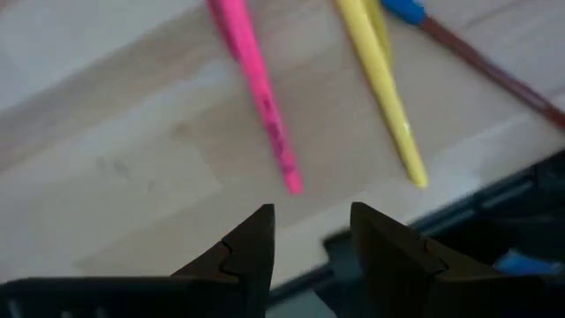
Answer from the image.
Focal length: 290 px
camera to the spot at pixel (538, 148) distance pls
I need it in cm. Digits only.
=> 20.7
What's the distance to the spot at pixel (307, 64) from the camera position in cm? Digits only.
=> 16.7
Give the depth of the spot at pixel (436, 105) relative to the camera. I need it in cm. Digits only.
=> 18.6
